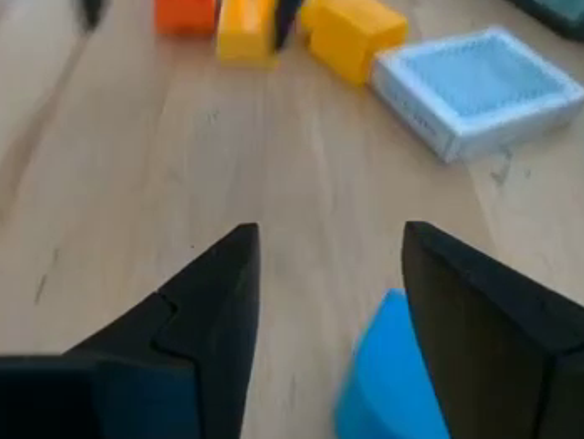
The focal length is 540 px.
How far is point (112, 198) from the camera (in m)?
0.207
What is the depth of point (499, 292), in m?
0.073
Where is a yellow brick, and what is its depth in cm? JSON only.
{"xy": [362, 29], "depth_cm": 26.6}
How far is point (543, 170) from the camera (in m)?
0.253
